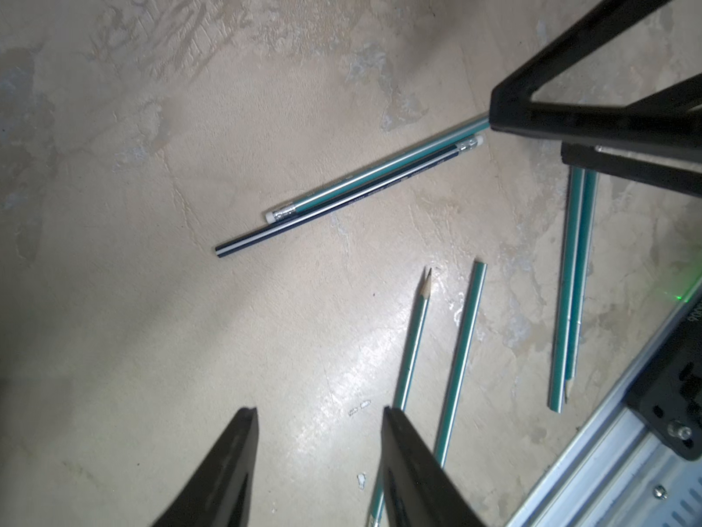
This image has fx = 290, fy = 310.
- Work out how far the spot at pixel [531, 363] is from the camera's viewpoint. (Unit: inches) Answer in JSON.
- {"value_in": 8.9}
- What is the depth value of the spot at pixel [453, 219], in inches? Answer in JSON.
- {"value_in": 8.1}
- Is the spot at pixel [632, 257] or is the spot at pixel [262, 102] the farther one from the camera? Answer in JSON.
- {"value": "spot at pixel [632, 257]"}
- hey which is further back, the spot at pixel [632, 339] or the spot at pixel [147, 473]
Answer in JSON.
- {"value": "spot at pixel [632, 339]"}
